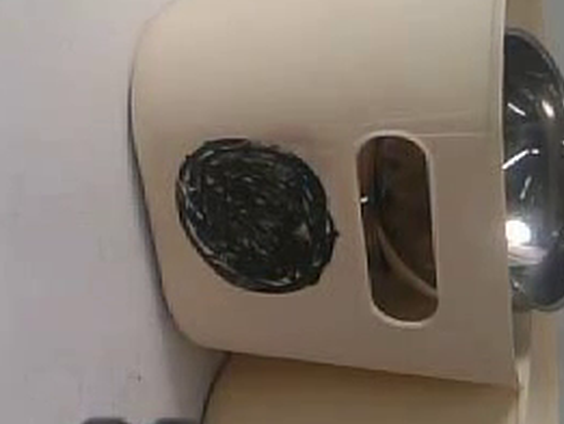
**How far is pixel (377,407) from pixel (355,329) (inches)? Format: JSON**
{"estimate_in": 2.5}

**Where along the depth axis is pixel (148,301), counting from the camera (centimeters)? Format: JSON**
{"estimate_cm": 43.7}

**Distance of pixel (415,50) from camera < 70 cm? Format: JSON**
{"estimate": true}

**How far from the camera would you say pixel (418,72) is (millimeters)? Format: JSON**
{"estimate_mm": 370}

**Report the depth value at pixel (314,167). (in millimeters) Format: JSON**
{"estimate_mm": 391}

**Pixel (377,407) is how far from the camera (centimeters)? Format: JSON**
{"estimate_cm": 47.0}

